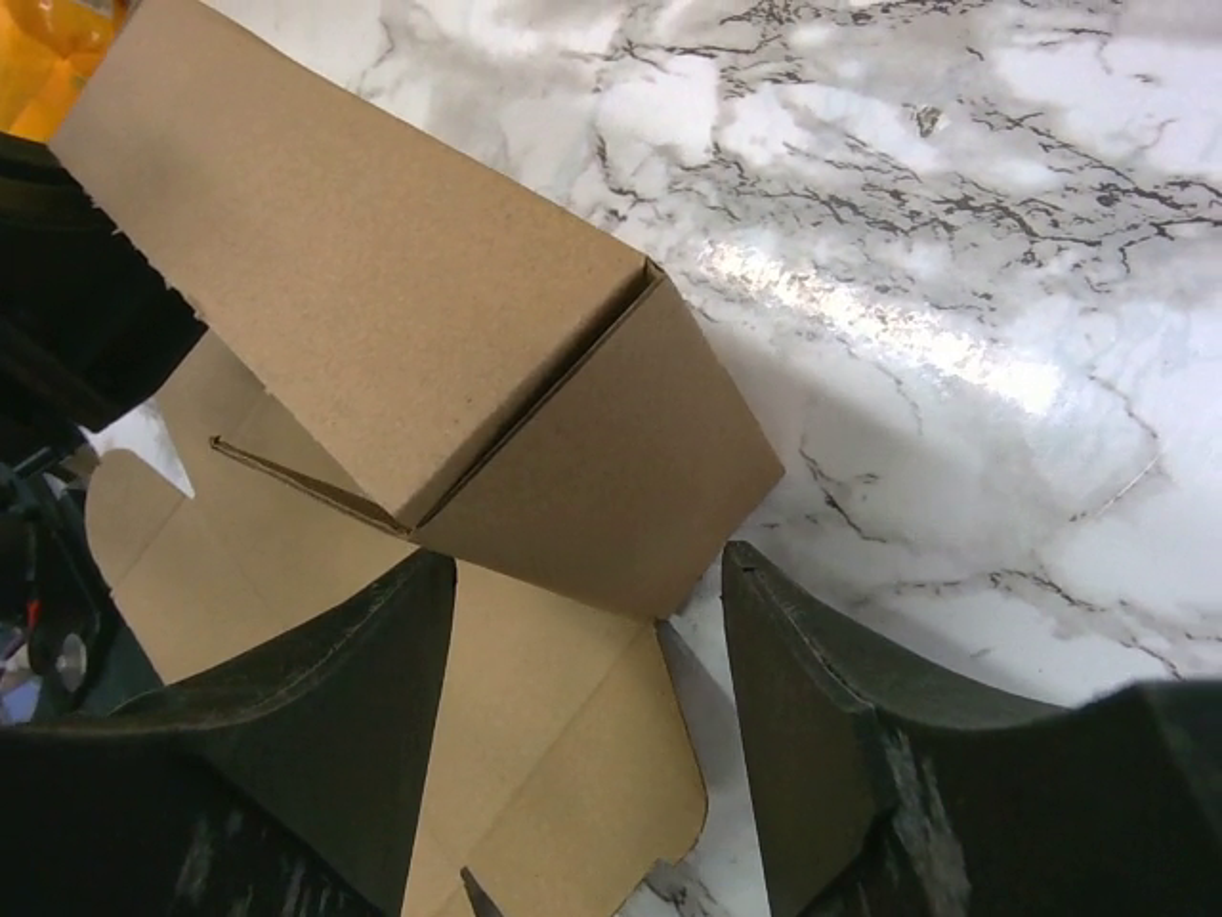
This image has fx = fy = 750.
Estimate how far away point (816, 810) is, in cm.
8.0
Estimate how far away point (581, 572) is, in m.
0.14
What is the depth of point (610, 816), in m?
0.20
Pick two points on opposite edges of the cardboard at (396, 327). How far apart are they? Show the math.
True span ≈ 18.6 cm
Opposite edges: (58, 135), (738, 522)
Apparent span = √((738 - 58)² + (522 - 135)²) = 782 px
